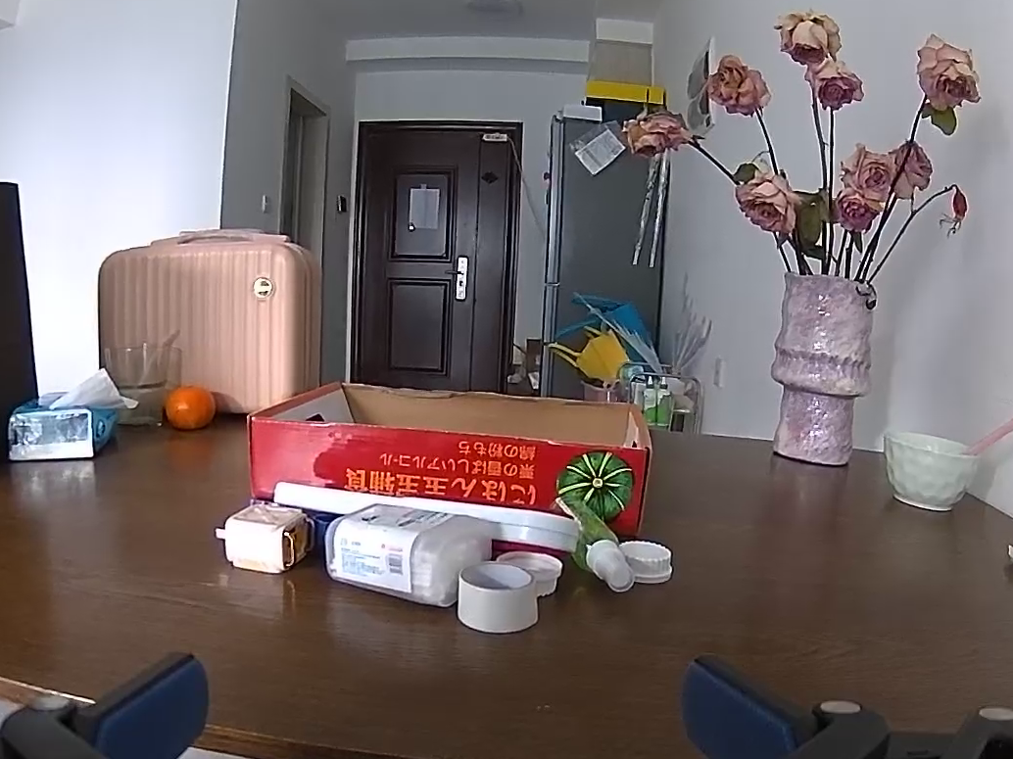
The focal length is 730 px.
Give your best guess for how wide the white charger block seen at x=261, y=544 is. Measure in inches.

Just about 2.4 inches.

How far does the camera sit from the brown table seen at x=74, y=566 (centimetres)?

Around 44.5 centimetres.

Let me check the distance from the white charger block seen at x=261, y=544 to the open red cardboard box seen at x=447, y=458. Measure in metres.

Just about 0.171 metres.

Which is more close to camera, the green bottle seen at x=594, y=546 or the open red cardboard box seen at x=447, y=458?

The green bottle is the nearer one.

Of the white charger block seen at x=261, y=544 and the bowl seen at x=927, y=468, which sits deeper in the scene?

I'd go with the bowl.

